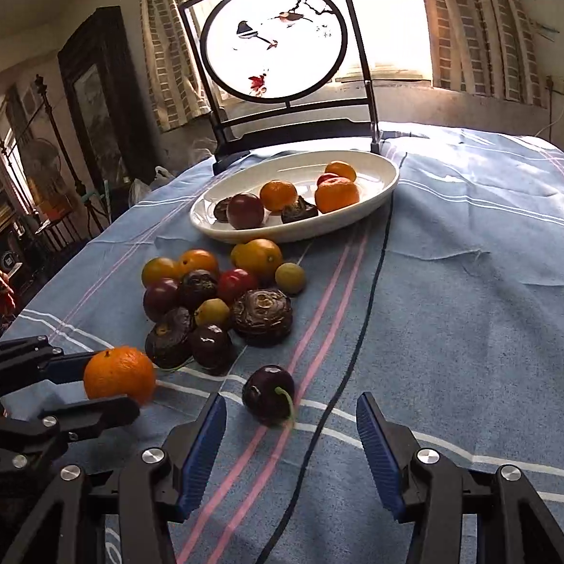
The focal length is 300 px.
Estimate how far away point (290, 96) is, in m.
0.469
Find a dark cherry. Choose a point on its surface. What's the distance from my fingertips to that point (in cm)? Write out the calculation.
Where the fingertips would meet: pixel (294, 406), depth ≈ 12.9 cm
Dark cherry: pixel (268, 393), depth ≈ 14.6 cm
Forward = object depth - fingertip depth = 14.6 - 12.9 = 1.7 cm
Right of the fingertips ≈ -1.3 cm
Down from the fingertips ≈ -0.2 cm
Distance = √(forward² + right² + down²) = √(1.7² + (-1.3)² + (-0.2)²) = 2.1 cm
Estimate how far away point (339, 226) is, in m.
0.255
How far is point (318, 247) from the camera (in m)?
0.270
